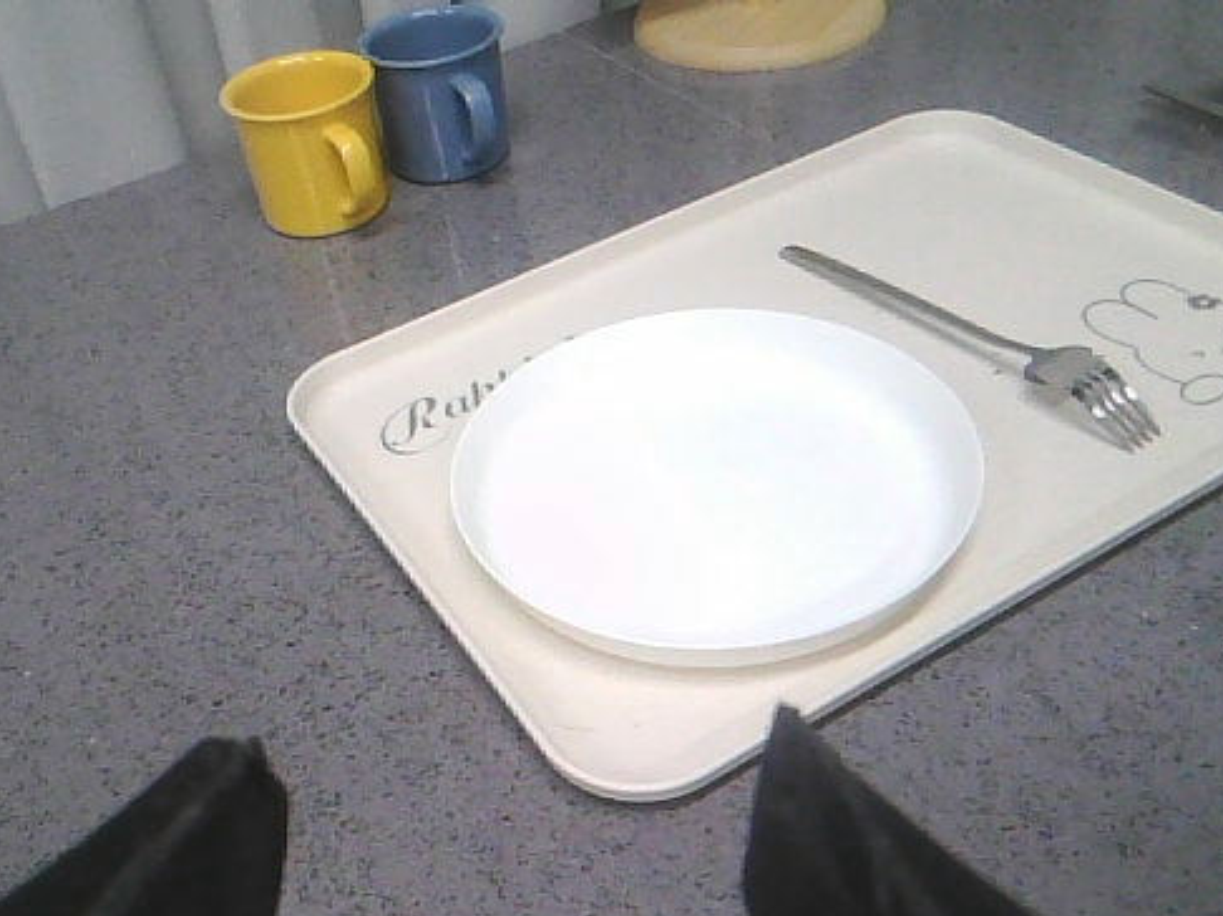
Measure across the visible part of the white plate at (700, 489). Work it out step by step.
Real span ≈ 18.1 cm
Edges: (451, 488), (980, 488)
Span in the image = 980 − 451 = 529 px
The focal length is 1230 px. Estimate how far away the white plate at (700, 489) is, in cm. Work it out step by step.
Distance = focal length × real span / span in the image = 1230 × 18.1 / 529 = 42.1 cm
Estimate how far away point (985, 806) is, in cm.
34.0
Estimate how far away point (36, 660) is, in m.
0.429
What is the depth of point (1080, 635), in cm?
37.8
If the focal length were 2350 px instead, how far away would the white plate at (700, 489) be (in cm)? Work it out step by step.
Distance = focal length × real span / span in the image = 2350 × 18.1 / 529 = 80.4 cm
